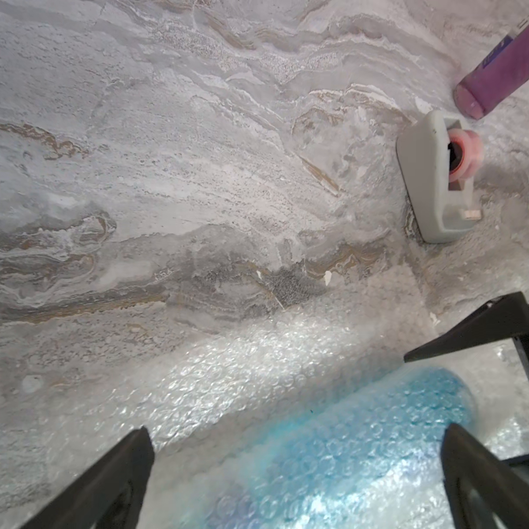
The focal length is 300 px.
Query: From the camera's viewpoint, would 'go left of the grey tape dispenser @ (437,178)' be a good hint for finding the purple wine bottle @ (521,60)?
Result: No
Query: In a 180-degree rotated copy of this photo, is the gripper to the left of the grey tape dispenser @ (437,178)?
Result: No
